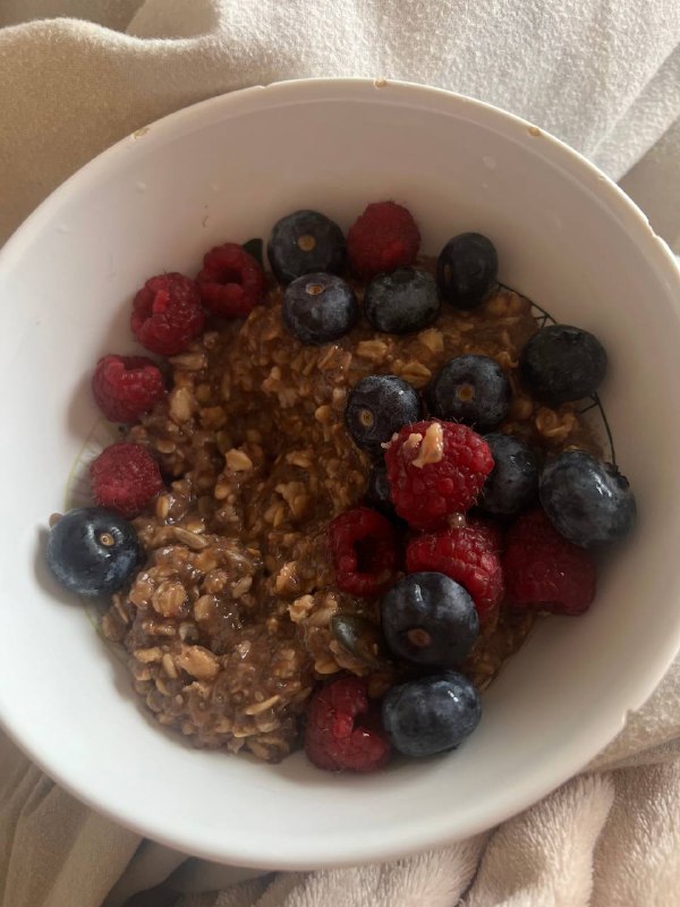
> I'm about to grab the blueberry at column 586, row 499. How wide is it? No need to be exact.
It's about 19 millimetres across.
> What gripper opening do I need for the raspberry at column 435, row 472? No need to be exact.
20 millimetres, roughly.
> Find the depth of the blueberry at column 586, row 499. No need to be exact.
The depth is 213 millimetres.
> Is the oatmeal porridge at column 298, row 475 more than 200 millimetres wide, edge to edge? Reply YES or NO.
NO.
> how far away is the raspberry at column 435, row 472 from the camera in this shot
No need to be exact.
I'd estimate 215 millimetres.
